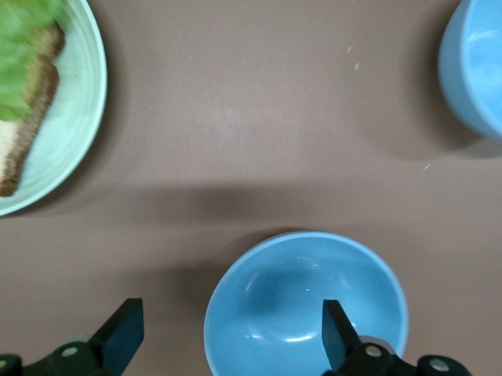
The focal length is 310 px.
What lateral offset do the fingertips have to make up to be aligned with the green plate at pixel (70, 124) (cm)? Tell me briefly.
12.2 centimeters to the left, approximately.

How much up or down, in end-effector terms, separates the jaws' aim from the green plate at pixel (70, 124) (cm)? Tell me briefly.
Moving 10.5 centimeters up aligns it.

What is the lateral distance, with direction, from the gripper tips to the bowl at pixel (263, 313) (cm)? Tell me briefly.
About 1.8 centimeters to the right, I think.

I'm the arm. In my wrist camera, how far is the bowl at pixel (263, 313) above or below where I'm pointing (cm)? Tell me briefly.
4.0 centimeters down.

